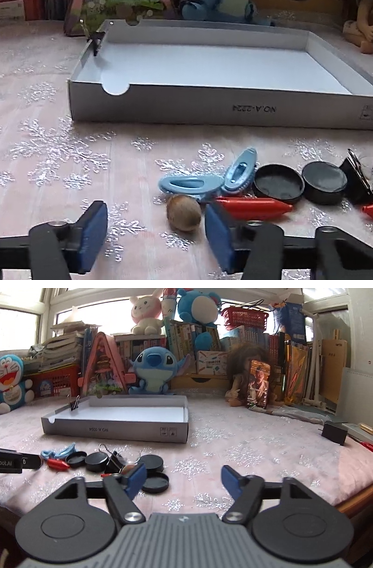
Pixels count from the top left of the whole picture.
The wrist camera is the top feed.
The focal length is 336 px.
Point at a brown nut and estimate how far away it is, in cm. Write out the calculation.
Pixel: (184, 213)
Edges: (183, 194), (183, 234)
Span in pixels = 234 − 194 = 40 px
Actual span ≈ 2.1 cm
Depth = focal length × actual span / span in pixels = 336 × 2.1 / 40 = 17.6 cm
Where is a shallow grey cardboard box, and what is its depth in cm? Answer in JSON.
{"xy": [232, 114], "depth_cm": 26.6}
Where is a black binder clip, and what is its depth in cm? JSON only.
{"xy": [356, 179], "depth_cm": 19.2}
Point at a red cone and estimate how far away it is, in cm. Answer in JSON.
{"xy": [253, 206], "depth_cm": 17.8}
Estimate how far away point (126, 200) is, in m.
0.19
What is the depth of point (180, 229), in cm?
17.2
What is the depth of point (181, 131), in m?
0.26
